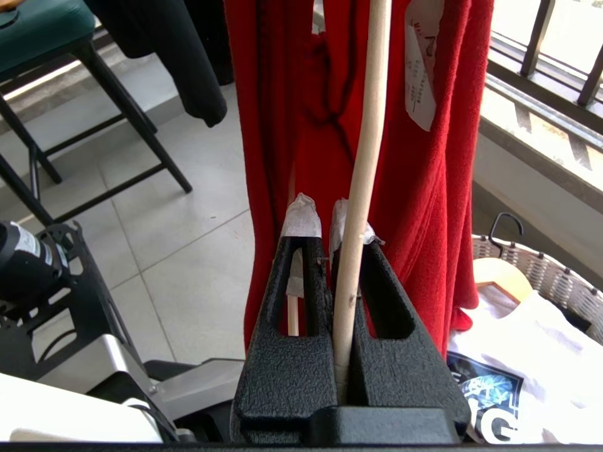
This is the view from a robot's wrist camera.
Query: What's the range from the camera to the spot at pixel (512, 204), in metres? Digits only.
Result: 0.961
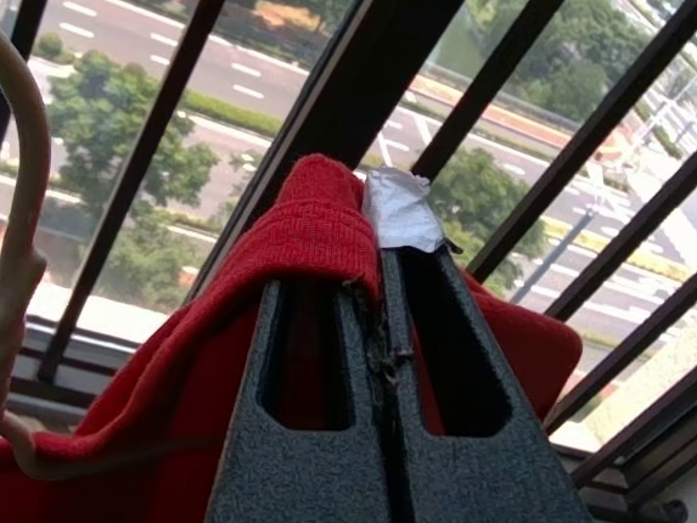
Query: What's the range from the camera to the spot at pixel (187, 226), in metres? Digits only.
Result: 0.810
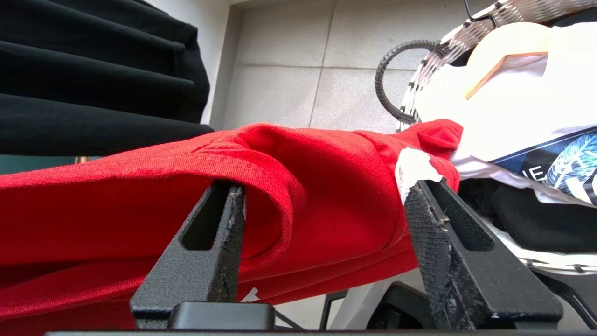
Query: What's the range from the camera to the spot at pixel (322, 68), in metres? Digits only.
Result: 1.103
